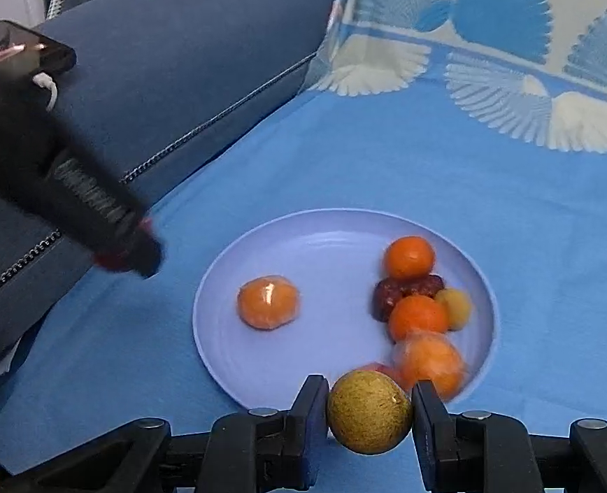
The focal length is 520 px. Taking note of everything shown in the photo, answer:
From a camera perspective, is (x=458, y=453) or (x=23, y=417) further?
(x=23, y=417)

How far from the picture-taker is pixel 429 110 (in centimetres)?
58.3

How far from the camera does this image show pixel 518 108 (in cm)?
57.1

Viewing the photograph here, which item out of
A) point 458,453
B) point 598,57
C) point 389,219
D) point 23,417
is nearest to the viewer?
point 458,453

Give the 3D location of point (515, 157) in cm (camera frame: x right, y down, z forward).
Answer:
(21.5, -9.3, 50.0)

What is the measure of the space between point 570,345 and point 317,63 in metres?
0.485

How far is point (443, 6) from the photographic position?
0.611 meters

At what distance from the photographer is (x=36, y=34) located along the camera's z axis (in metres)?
0.376

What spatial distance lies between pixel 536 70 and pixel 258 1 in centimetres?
35.6

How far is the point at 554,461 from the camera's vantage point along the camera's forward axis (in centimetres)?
8.3

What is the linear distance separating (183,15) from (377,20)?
0.293 m

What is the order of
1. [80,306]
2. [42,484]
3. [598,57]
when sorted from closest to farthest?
[42,484]
[80,306]
[598,57]

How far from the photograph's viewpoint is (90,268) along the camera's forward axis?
38.8cm

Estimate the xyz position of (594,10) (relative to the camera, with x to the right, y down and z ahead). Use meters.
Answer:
(0.345, -0.297, 0.523)

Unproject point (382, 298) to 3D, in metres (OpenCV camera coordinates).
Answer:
(0.052, 0.035, 0.343)

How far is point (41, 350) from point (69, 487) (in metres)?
0.291

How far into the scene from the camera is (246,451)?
0.271 ft

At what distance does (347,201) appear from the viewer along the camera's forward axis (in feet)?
1.497

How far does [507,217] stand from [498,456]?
1.271 ft

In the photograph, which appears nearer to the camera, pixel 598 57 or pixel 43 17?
pixel 598 57

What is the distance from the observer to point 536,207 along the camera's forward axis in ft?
1.440

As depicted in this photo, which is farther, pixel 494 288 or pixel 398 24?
pixel 398 24

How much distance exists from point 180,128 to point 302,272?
0.636 feet
